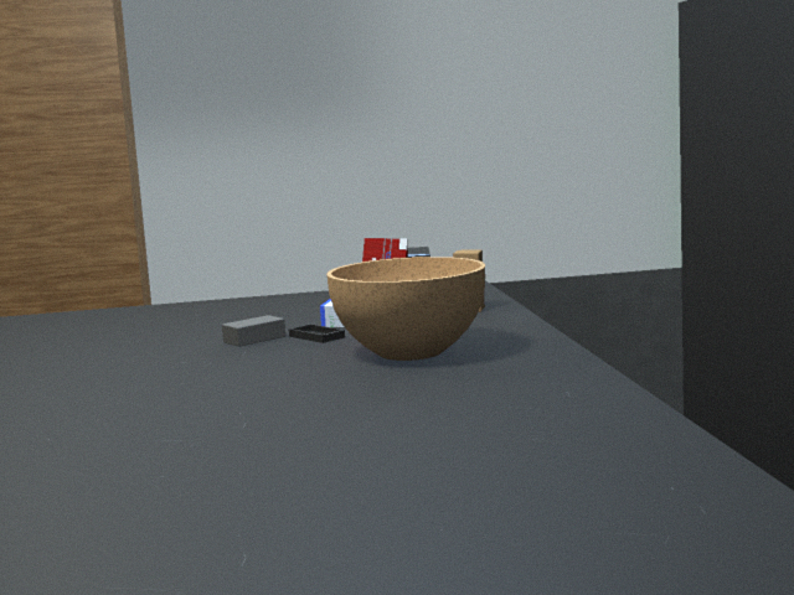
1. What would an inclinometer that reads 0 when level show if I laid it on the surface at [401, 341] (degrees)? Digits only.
50
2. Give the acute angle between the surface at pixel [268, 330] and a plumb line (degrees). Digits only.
0
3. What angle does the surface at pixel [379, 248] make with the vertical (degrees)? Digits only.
16
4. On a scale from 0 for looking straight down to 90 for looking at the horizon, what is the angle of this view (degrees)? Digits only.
80
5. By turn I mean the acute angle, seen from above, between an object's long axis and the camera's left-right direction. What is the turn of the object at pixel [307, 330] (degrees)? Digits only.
47
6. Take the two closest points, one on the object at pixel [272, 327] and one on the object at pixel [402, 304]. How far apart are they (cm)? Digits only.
12.1
